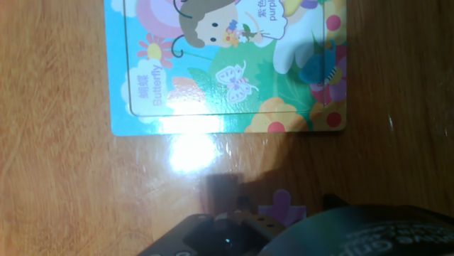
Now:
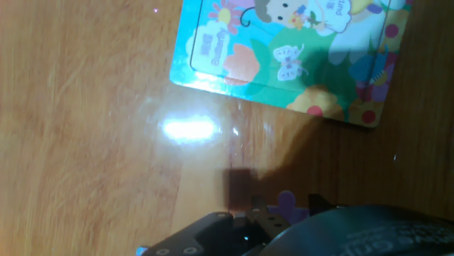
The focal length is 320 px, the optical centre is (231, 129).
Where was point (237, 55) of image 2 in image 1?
[178, 89]
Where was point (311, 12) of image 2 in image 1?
[244, 25]
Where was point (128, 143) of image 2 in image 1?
[87, 211]
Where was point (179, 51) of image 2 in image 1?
[116, 100]
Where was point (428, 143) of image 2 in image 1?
[406, 130]
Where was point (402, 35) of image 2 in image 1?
[346, 24]
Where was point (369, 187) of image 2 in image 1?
[356, 193]
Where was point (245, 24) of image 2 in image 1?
[178, 55]
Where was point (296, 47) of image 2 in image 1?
[238, 65]
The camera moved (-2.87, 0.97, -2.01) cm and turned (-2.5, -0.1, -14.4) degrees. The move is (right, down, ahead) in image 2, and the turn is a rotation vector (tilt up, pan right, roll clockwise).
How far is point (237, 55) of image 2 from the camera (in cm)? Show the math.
Same point in image 1: (178, 89)
Lens distortion: small
With the camera's turn undone = (178, 89) rotated by (2.5, 0.1, 14.4) degrees = (192, 63)
Disparity in x = 192 - 237 = -45 px
Pixels from centre = 192 - 231 = -39 px
Depth = (focal length · move right - pixels from centre · move ahead) / disparity = (320 · (-2.87) - (-39) · (-2.01)) / (-45) = (-918.4 - 78.39) / (-45) = -996.79 / (-45) = 22.2 cm
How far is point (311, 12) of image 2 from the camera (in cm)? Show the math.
Same point in image 1: (244, 25)
Lens distortion: small
With the camera's turn undone = (244, 25) rotated by (2.5, 0.1, 14.4) degrees = (272, 16)
Disparity in x = 272 - 311 = -39 px
Pixels from centre = 272 - 231 = 41 px
Depth = (focal length · move right - pixels from centre · move ahead) / disparity = (320 · (-2.87) - 41 · (-2.01)) / (-39) = (-918.4 - (-82.41)) / (-39) = -835.99 / (-39) = 21.4 cm
